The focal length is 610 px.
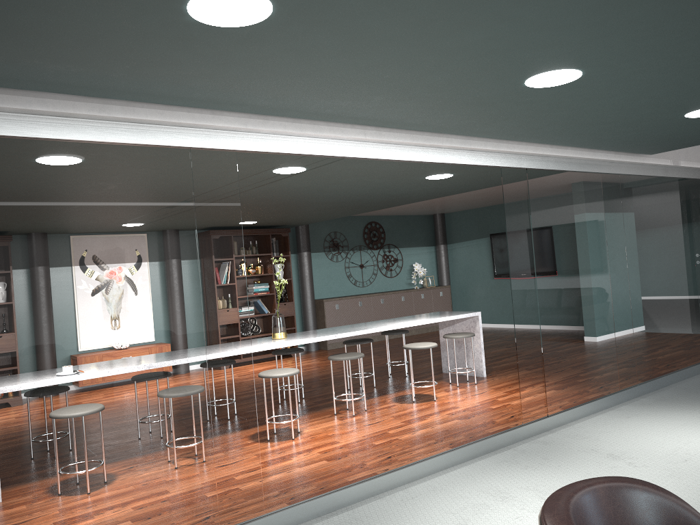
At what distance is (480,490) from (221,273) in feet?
5.97

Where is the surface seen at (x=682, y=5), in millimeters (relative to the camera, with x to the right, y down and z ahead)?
(1104, -852, 2013)

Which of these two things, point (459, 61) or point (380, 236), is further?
point (380, 236)

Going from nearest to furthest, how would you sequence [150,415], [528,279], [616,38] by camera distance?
[616,38], [150,415], [528,279]

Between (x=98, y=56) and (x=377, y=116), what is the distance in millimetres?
1488

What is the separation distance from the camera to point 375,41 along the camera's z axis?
2.11 m

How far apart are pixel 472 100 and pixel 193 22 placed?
1.57 metres

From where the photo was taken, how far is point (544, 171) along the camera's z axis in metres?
4.49

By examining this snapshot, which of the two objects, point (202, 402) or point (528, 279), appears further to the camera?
point (528, 279)

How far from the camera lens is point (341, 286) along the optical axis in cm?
1055

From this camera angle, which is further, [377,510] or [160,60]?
[377,510]

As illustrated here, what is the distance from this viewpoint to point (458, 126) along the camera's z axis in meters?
3.54

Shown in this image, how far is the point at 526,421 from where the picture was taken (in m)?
4.21

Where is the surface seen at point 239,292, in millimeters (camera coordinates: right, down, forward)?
(-537, 145, 2948)

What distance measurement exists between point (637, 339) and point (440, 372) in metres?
2.39

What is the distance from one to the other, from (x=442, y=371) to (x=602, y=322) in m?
2.44

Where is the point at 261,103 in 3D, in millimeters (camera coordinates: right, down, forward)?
(-401, -719, 2744)

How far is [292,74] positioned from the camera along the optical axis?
2386 mm

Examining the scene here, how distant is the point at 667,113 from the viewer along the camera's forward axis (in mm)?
3627

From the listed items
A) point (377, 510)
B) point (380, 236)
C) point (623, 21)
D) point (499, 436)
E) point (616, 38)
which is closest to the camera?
point (623, 21)

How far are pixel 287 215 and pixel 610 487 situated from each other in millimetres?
6872

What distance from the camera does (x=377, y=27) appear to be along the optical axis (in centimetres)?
198

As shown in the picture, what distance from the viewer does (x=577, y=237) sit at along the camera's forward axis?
185 inches
